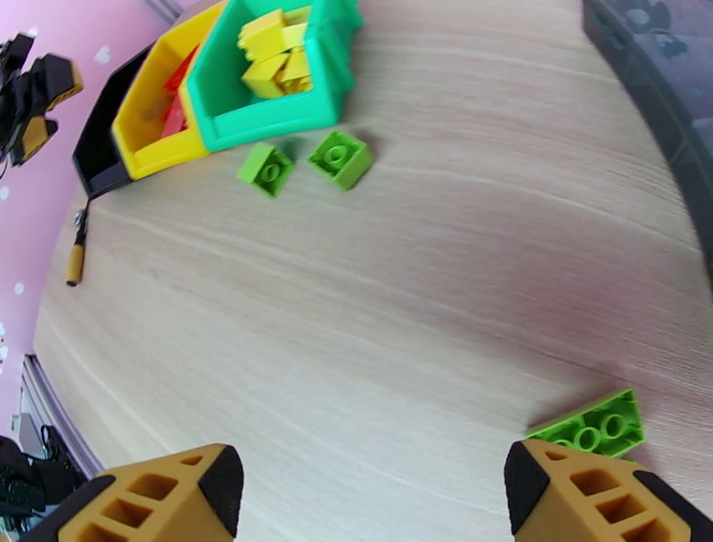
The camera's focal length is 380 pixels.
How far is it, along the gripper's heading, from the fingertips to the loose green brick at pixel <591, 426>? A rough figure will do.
Something like 2 inches.
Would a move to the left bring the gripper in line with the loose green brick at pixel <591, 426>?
no
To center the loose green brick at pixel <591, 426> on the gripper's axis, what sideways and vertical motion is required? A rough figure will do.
Go 4 inches right and 2 inches down.
